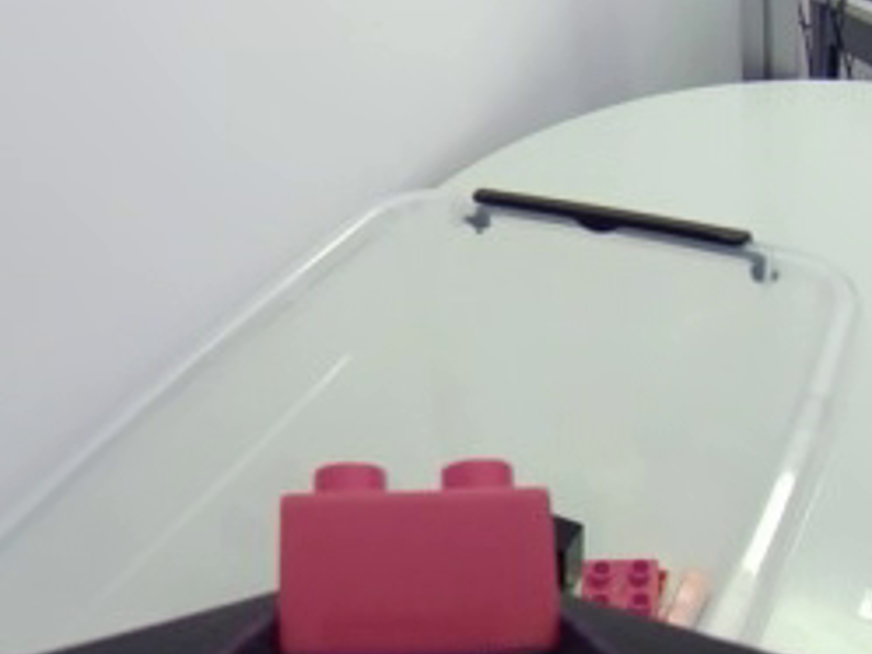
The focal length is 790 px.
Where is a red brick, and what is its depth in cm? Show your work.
Location: (421, 557)
Edge pixels: (280, 566), (560, 559)
Span in pixels = √((560 − 280)² + (566 − 559)²) = 280 px
True span ≈ 3.1 cm
Distance = focal length × true span ÷ span in pixels = 790 × 3.1 ÷ 280 = 8.7 cm
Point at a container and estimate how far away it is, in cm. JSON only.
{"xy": [376, 351], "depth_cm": 30.8}
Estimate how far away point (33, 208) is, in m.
0.446
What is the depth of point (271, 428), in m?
0.275
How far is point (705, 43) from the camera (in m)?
1.172
